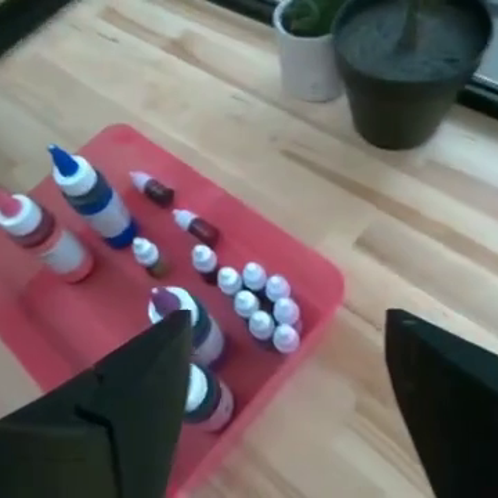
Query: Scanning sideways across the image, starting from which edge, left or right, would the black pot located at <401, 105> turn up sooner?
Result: Right.
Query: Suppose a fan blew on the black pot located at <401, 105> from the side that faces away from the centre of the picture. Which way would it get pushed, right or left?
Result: Left.
